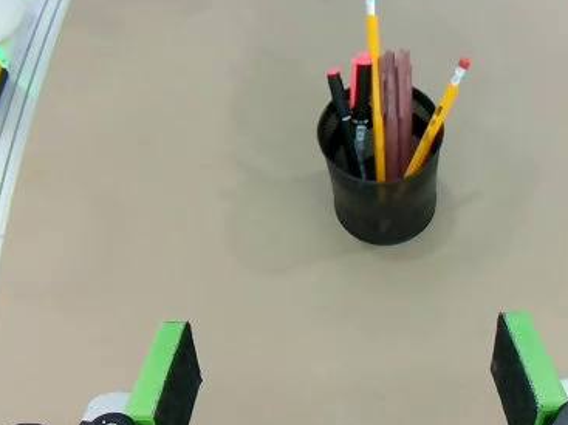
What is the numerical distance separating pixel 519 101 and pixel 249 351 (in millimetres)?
314

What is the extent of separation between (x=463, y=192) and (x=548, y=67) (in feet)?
0.534

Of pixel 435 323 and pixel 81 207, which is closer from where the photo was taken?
pixel 435 323

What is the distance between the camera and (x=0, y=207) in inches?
27.19

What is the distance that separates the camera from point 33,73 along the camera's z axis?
79.9 centimetres

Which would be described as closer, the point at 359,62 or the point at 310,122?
the point at 359,62

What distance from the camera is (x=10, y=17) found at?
82.0 cm

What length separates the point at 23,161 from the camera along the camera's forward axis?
538 millimetres

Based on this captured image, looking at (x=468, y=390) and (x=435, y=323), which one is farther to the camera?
(x=435, y=323)

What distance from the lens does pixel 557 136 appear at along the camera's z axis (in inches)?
17.31

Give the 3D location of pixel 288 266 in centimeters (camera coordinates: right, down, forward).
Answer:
(0.3, 4.2, 43.5)

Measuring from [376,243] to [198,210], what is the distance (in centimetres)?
15.2

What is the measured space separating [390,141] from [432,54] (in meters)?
0.172

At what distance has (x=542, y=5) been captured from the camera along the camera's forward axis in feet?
1.674

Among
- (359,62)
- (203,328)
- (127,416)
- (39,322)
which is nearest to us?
(127,416)

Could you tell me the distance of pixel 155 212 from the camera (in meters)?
0.479

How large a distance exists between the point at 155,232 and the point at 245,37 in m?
0.224

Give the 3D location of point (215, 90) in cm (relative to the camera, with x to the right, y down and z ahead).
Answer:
(-6.7, -11.7, 53.1)

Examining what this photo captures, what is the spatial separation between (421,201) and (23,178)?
38.7 centimetres

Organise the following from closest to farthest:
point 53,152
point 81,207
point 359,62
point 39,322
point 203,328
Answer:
point 359,62
point 203,328
point 39,322
point 81,207
point 53,152

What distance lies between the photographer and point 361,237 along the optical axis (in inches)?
16.92

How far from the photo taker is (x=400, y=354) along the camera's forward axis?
1.269 feet

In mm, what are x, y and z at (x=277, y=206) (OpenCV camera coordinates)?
(-5, -5, 460)
